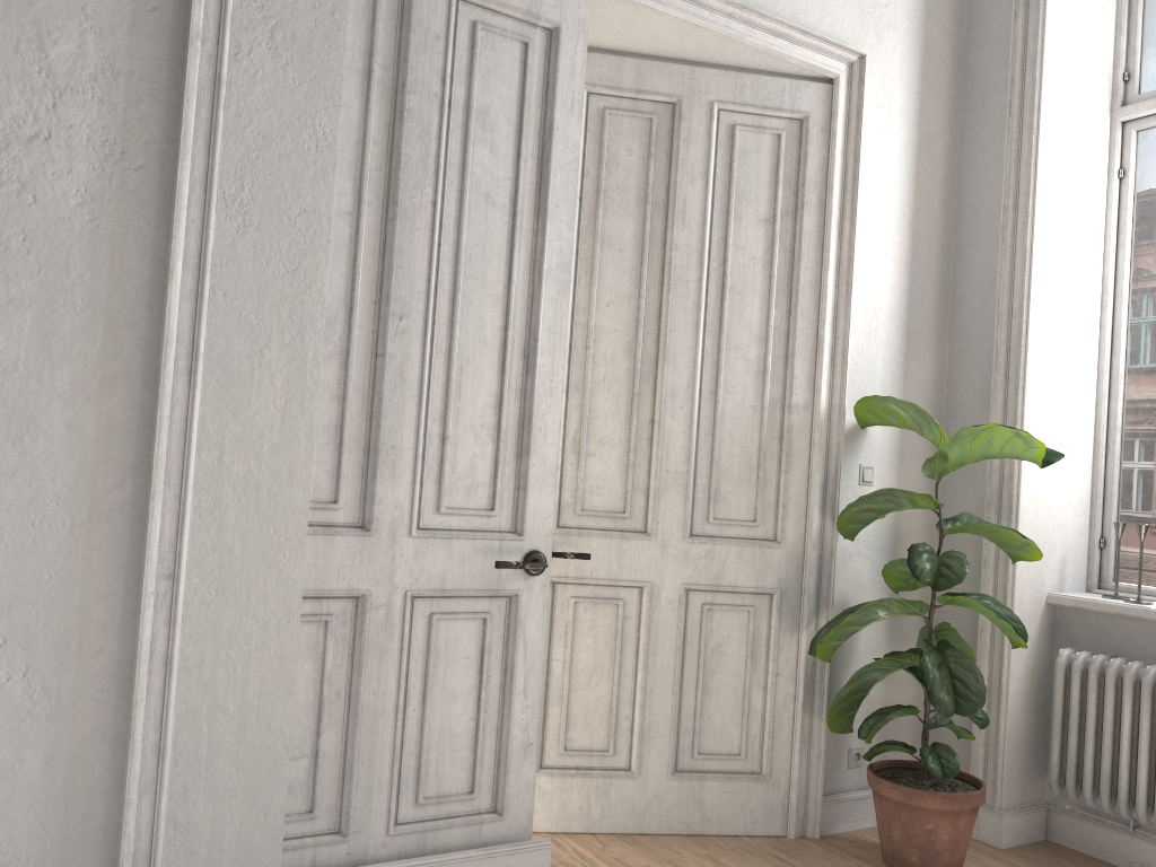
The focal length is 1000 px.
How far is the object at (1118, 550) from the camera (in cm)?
379.7
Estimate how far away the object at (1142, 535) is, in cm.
366.7
